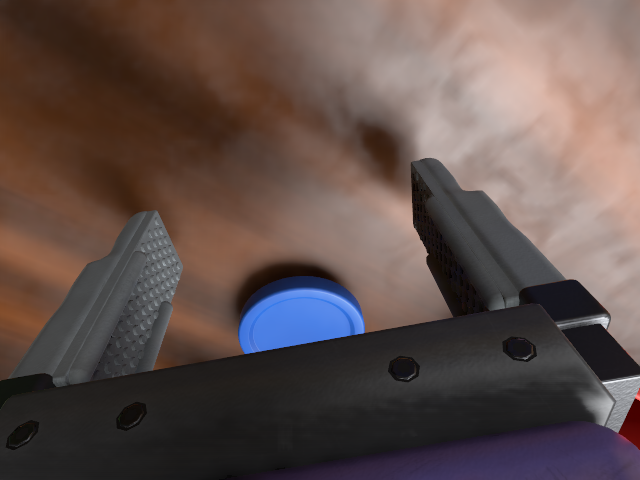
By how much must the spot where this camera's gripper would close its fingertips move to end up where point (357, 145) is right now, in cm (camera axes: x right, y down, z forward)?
(2.6, -2.8, 0.1)

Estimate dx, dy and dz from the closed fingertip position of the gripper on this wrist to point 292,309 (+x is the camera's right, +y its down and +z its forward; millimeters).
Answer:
(-1, 41, 26)

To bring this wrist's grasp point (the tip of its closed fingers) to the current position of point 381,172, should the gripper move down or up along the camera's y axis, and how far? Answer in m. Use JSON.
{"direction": "up", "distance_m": 0.019}

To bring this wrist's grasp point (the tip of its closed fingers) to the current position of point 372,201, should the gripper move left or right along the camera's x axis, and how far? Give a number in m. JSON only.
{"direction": "right", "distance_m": 0.034}

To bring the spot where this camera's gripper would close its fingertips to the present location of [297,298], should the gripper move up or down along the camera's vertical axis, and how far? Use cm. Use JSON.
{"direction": "down", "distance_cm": 3.5}

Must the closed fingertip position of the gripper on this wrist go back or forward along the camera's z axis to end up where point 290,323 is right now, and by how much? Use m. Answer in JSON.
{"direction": "forward", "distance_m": 0.030}

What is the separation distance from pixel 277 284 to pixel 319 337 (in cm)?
3.7

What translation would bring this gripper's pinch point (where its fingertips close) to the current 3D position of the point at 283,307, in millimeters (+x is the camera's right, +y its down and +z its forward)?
(-5, 39, 25)

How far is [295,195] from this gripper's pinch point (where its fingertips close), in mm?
15

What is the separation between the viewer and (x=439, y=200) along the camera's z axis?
0.387 feet

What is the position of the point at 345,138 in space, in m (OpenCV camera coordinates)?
(0.010, -0.039, 0.152)

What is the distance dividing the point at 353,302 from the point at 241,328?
2.08 inches

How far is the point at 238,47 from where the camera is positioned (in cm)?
13.2

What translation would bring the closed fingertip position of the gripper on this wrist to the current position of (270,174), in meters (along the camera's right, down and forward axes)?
(-0.008, -0.017, 0.006)

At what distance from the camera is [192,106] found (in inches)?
5.57

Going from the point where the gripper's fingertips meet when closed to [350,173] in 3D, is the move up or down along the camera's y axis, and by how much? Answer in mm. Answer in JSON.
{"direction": "up", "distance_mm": 18}

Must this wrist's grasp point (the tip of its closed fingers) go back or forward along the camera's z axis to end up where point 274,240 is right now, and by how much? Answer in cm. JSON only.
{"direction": "forward", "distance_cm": 2.3}

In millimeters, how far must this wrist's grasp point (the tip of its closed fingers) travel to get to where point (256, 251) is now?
34

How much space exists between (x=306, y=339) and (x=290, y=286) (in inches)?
1.35

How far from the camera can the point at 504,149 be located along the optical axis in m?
0.160
